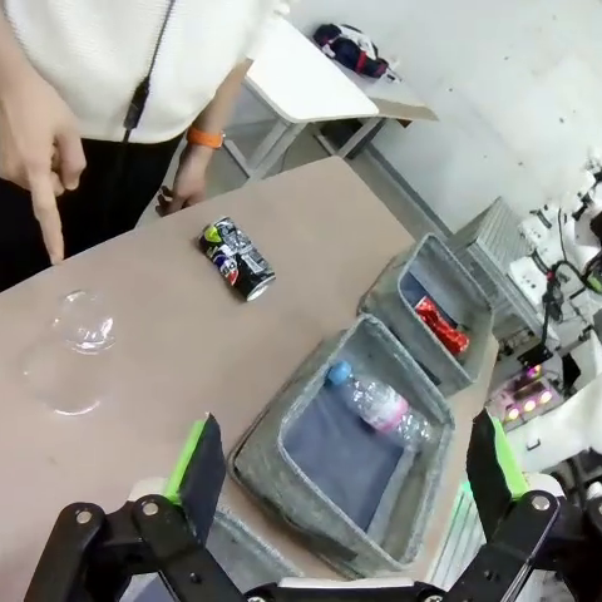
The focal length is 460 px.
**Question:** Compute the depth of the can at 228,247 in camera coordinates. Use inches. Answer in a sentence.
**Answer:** The camera sees the can at 228,247 at a depth of 23.0 inches.

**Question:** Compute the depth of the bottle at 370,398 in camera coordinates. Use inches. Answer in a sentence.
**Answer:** The camera sees the bottle at 370,398 at a depth of 23.2 inches.

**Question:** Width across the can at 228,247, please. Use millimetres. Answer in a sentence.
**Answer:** The can at 228,247 is roughly 57 millimetres across.

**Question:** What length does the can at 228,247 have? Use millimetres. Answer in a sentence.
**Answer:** Along its longest axis, the can at 228,247 measures 112 millimetres.

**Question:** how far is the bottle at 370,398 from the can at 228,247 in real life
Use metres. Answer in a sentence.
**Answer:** The distance from the can at 228,247 to the bottle at 370,398 is 0.271 metres.

